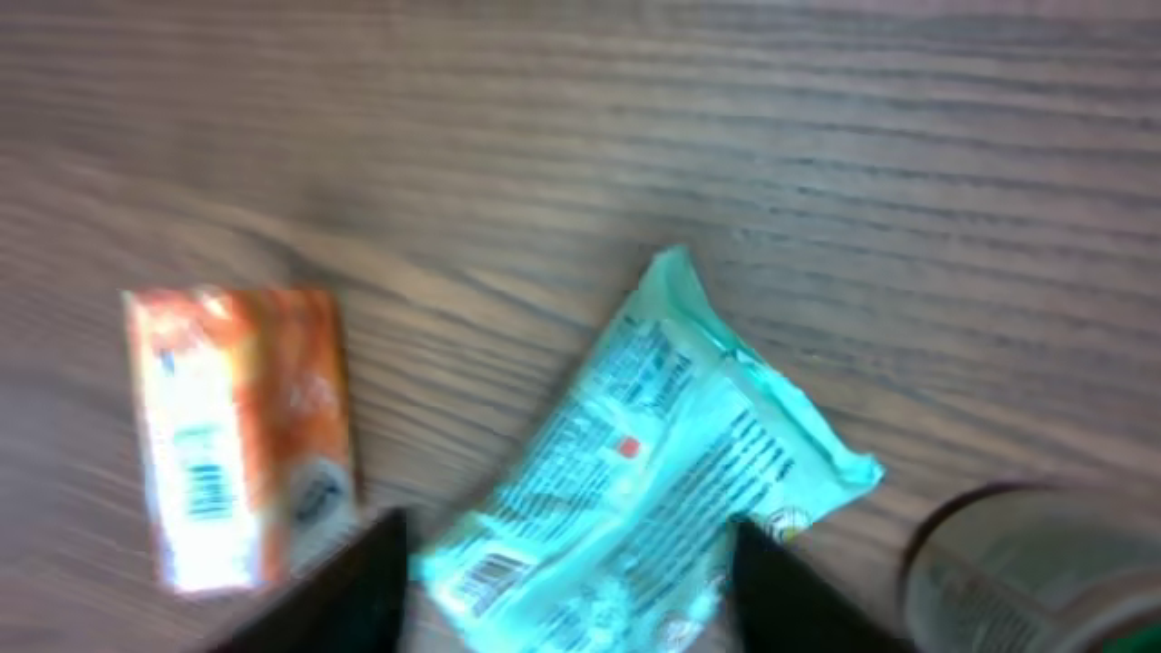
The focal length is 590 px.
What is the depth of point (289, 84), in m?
0.184
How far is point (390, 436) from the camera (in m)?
0.188
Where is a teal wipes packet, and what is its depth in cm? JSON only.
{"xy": [682, 445], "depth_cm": 14.8}
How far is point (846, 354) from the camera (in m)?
0.167
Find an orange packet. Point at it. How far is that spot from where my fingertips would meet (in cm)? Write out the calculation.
Where the fingertips would meet: at (574, 539), depth ≈ 9.5 cm
Orange packet: at (240, 383), depth ≈ 14.2 cm
Ahead = object depth - fingertip depth = 14.2 - 9.5 = 4.7 cm
Right of the fingertips ≈ -8.1 cm
Down from the fingertips ≈ -2.0 cm
Total distance = √(ahead² + right² + down²) = √(4.7² + (-8.1)² + (-2.0)²) = 9.6 cm
